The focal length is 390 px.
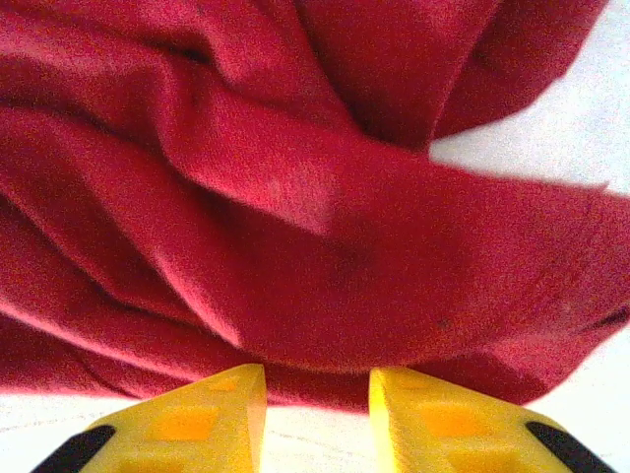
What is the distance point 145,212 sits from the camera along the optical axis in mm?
86

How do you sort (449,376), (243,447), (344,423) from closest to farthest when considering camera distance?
1. (243,447)
2. (449,376)
3. (344,423)

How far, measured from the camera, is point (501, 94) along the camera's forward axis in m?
0.096

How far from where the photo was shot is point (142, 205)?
8.6 centimetres

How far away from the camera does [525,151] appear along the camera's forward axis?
0.110 meters

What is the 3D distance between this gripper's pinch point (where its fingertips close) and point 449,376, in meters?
0.033

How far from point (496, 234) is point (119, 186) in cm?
8.1

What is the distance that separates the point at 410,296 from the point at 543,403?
0.078 meters

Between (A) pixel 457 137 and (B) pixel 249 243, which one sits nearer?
(B) pixel 249 243

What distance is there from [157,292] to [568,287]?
0.095 m

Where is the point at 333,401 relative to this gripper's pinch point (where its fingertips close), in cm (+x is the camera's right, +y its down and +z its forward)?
(0.5, 1.0, 1.3)

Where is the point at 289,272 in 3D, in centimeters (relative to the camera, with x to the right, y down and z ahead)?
(-0.5, 0.8, 8.7)

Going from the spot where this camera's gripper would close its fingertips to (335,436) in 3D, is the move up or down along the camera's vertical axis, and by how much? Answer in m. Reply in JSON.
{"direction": "down", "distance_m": 0.032}

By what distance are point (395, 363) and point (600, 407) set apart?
0.086 m

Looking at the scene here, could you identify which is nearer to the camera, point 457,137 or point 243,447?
point 243,447

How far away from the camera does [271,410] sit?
130 millimetres

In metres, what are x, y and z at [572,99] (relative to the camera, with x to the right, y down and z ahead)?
(0.073, -0.039, 0.107)

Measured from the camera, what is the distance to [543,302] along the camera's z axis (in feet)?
0.264

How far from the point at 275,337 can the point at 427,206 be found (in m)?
0.042

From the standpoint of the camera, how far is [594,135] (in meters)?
0.108

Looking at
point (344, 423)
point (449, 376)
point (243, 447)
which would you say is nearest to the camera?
point (243, 447)

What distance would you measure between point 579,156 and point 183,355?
12.3 cm

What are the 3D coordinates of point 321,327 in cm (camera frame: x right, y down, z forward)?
(0.2, 1.9, 8.3)

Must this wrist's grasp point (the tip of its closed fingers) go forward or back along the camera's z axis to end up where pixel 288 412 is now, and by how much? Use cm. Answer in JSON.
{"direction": "forward", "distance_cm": 3.7}

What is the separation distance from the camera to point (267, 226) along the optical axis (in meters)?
0.088

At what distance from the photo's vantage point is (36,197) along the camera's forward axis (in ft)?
0.294
